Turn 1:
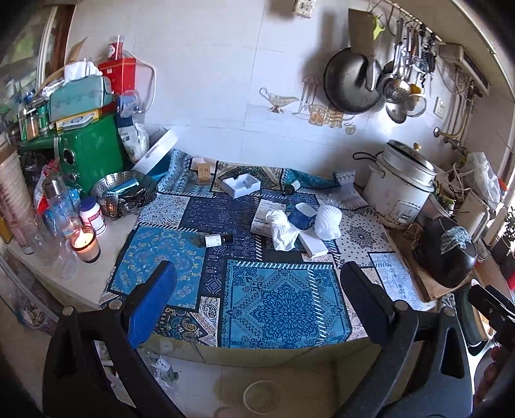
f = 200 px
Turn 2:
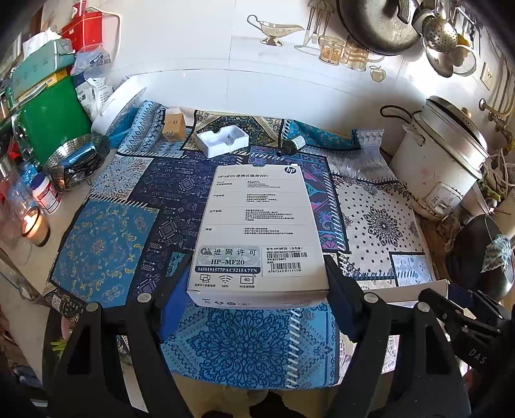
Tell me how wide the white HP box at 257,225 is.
0.073m.
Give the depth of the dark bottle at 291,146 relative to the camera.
0.432m.
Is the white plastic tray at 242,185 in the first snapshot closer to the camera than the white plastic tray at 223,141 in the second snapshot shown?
No.
